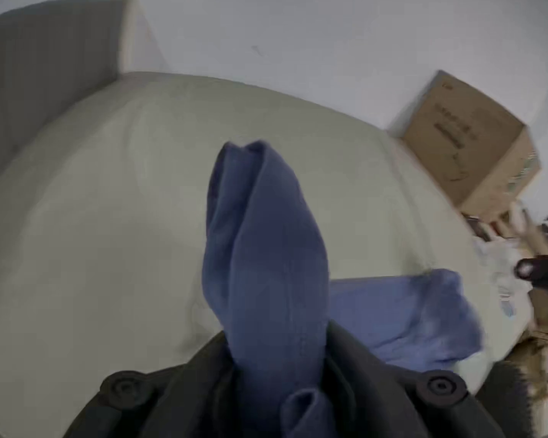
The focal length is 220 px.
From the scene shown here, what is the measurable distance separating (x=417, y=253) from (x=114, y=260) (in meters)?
0.60

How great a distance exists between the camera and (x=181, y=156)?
0.38 metres

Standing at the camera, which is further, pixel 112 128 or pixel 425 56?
pixel 425 56

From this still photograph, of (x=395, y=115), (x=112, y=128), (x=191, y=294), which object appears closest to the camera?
(x=191, y=294)

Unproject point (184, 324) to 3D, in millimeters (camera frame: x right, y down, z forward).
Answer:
(-99, 118, 211)

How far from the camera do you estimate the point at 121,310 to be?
7.50 inches

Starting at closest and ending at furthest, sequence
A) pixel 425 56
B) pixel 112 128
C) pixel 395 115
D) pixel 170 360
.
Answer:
pixel 170 360 < pixel 112 128 < pixel 425 56 < pixel 395 115

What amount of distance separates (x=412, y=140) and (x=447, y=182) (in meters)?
0.31

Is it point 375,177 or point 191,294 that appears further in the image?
point 375,177

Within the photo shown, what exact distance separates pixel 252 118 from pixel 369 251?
0.48 meters

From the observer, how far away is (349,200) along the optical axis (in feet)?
1.59

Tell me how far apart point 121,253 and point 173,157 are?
8.51 inches

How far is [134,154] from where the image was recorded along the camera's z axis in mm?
342

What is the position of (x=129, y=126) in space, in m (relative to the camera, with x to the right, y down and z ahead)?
(-0.325, -0.202, 0.390)

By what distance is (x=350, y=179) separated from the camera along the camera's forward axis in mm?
553

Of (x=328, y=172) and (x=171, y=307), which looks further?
(x=328, y=172)

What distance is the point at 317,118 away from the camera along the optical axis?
80.7cm

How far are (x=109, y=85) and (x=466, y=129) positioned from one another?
1.37 m

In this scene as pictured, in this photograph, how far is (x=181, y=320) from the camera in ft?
0.70

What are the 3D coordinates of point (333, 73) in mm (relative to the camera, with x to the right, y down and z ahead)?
(272, -676, 836)

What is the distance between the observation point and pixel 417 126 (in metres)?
0.89

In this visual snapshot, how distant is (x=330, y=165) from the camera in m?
0.56

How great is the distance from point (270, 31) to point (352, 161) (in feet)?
2.09
